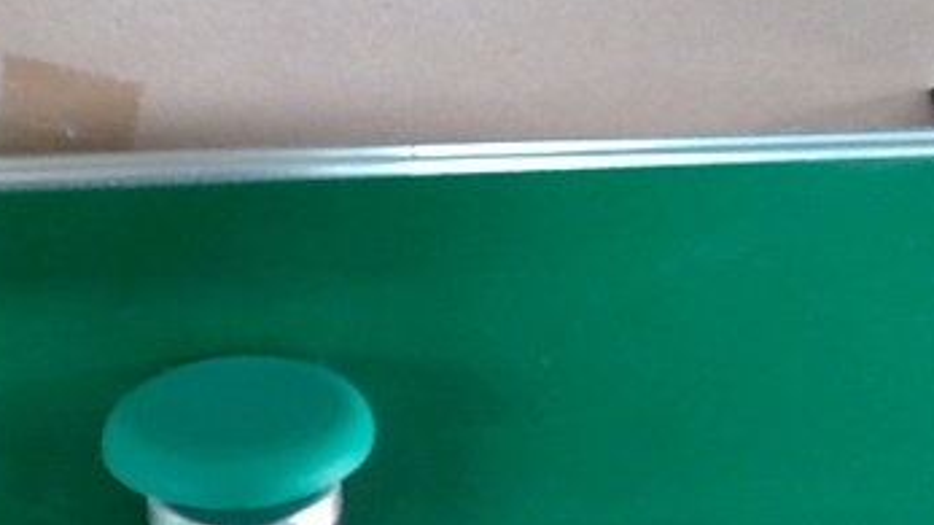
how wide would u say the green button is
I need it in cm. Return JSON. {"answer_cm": 3.9}
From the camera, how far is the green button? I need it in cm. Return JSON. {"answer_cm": 14.7}
